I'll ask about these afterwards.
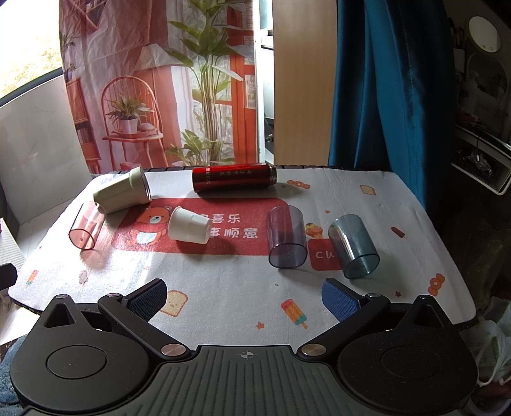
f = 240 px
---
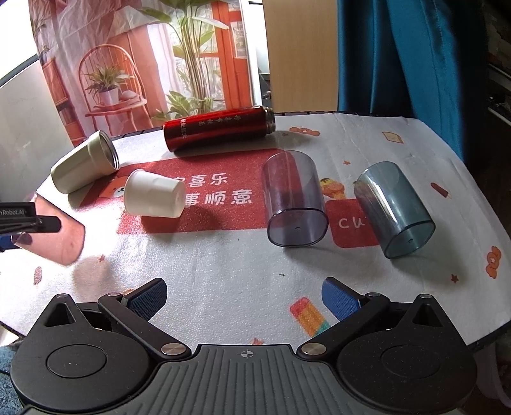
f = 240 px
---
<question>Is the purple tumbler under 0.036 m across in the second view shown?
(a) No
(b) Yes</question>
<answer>a</answer>
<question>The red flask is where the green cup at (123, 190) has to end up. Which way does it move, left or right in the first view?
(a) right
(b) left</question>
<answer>a</answer>
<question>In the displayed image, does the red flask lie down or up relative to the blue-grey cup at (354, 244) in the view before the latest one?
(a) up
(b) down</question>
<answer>a</answer>
